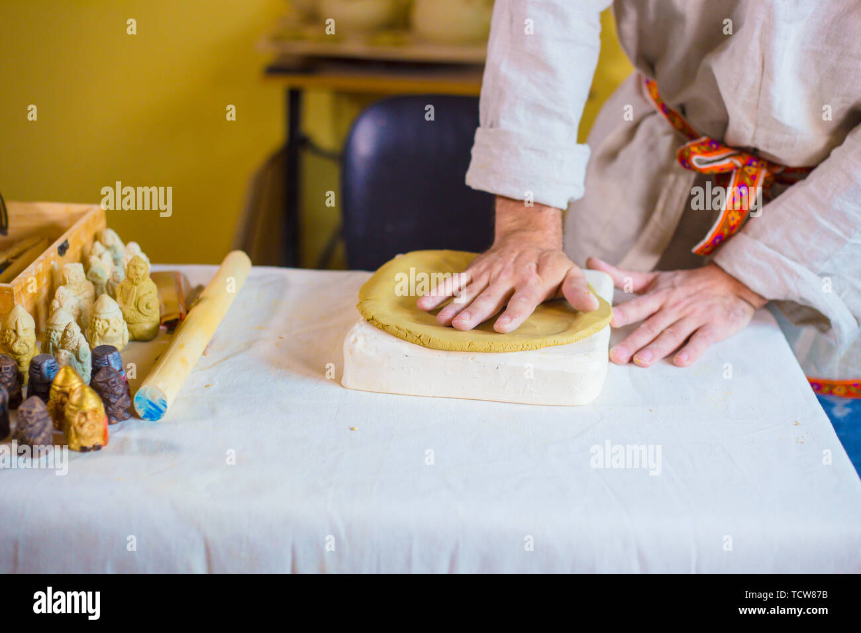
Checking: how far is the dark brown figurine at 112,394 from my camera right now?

That's 41.5 in.

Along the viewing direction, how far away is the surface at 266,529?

That's 38.4 in.

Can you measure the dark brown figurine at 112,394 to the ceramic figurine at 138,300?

Just about 6.4 in.

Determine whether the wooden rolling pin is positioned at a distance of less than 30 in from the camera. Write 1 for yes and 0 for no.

0

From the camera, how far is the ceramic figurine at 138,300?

Its depth is about 46.6 in.

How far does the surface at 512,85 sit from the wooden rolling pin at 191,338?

20.2 in

